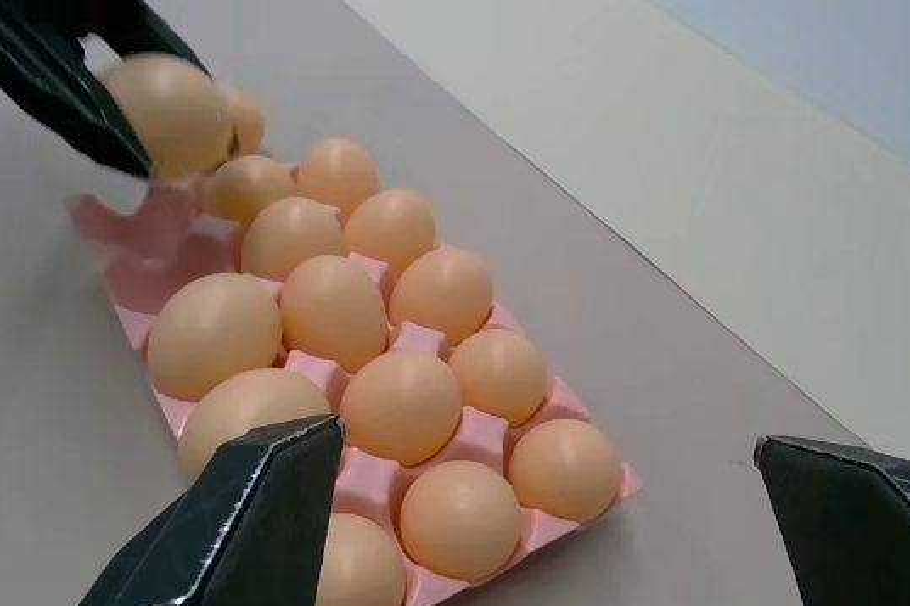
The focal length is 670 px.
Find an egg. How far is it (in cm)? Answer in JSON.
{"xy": [459, 520], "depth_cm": 20.4}
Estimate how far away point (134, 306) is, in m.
0.250
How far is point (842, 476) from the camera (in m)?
0.079
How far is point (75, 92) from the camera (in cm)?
21.4
